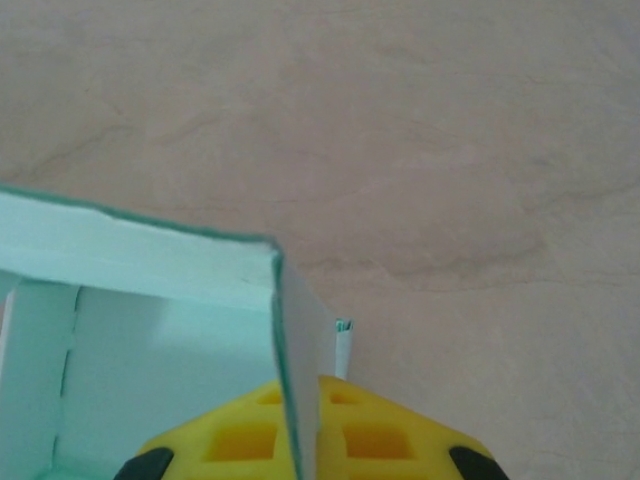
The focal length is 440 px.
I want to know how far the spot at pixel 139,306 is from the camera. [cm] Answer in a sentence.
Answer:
In this image, the depth of the spot at pixel 139,306 is roughly 22.8cm.
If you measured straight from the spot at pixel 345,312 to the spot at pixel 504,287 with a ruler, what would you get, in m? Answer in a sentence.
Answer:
The segment joining the spot at pixel 345,312 and the spot at pixel 504,287 has a length of 0.091m.
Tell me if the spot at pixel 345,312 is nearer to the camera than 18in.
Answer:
yes
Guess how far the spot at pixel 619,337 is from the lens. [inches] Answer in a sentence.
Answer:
The spot at pixel 619,337 has a depth from the camera of 9.6in.
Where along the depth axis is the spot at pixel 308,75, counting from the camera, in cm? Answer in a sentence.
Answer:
The z-distance from the camera to the spot at pixel 308,75 is 29.5cm.
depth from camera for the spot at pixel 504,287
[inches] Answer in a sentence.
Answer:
In camera coordinates, the spot at pixel 504,287 has a depth of 9.9in.
